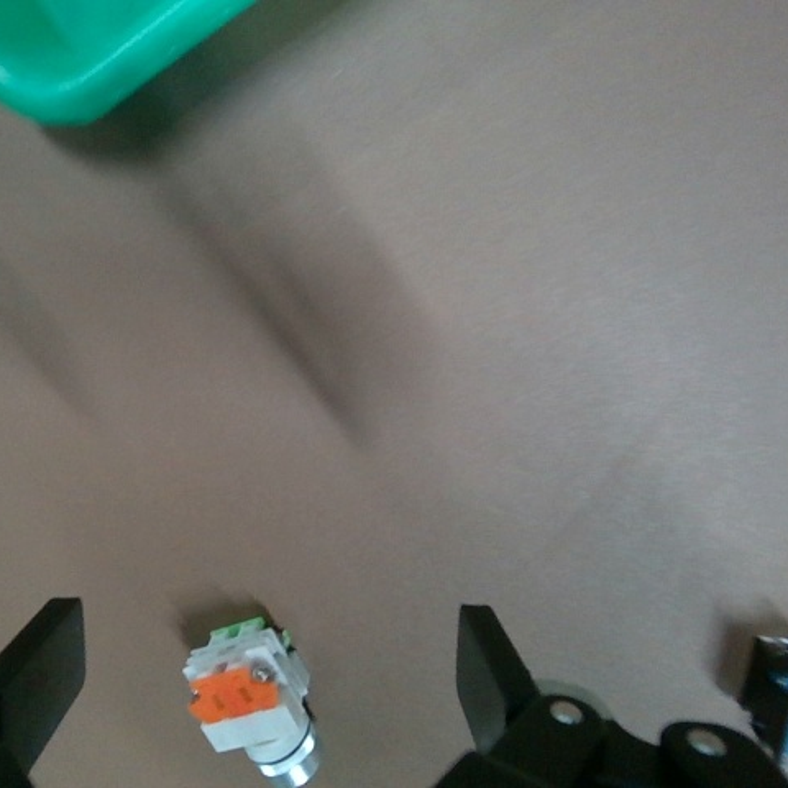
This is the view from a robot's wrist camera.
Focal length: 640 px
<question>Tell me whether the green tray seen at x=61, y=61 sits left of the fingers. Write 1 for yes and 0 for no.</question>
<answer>1</answer>
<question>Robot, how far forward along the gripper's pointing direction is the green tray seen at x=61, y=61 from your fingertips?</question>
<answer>Ignoring sideways offset, the green tray seen at x=61, y=61 is ahead of the fingertips along the approach axis by 0.9 inches.</answer>
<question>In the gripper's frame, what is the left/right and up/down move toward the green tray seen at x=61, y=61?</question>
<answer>In the gripper frame, pointing the fingers straight at the green tray seen at x=61, y=61 calls for a shift of 2.3 inches to the left and 6.1 inches up.</answer>
